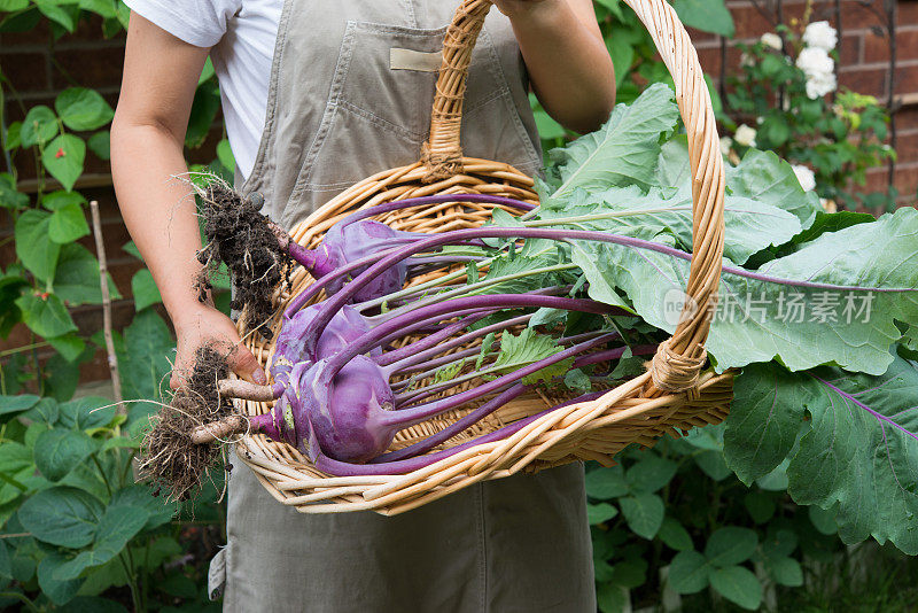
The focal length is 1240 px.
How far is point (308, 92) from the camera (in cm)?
154.9
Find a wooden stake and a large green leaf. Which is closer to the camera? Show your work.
Wooden stake: at (106, 310), depth: about 209.1 cm
Large green leaf: at (673, 218), depth: about 148.4 cm
Depths: 148.4 < 209.1
Closer to the camera: large green leaf
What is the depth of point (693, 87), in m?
1.317
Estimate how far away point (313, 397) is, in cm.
134.8
